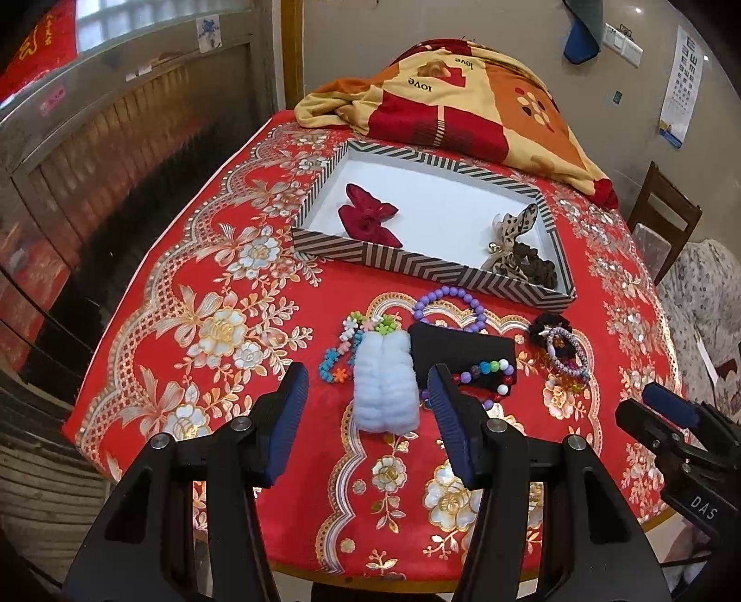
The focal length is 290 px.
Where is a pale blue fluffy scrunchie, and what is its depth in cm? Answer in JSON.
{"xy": [384, 384], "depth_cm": 20.0}
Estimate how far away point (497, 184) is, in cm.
39.9
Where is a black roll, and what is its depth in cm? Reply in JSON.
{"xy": [462, 353], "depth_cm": 22.6}
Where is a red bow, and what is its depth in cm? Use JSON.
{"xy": [367, 221], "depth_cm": 30.6}
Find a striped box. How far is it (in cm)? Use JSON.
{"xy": [417, 264], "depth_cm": 28.0}
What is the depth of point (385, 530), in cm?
17.0
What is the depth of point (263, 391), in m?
0.225
